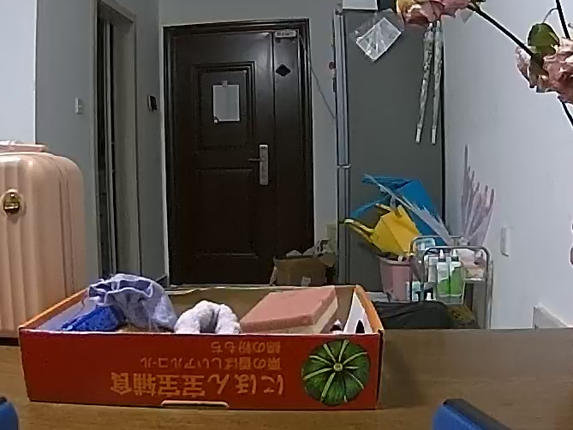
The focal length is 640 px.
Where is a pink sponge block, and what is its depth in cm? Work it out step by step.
Position in the image: (289, 310)
Opposite edges: (249, 310), (337, 310)
Span in pixels = 337 - 249 = 88 px
Physical span ~ 8.3 cm
Depth = focal length * physical span / span in pixels = 640 * 8.3 / 88 = 60.4 cm
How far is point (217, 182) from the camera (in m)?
5.14
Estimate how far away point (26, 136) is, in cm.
299.5
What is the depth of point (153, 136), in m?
4.95
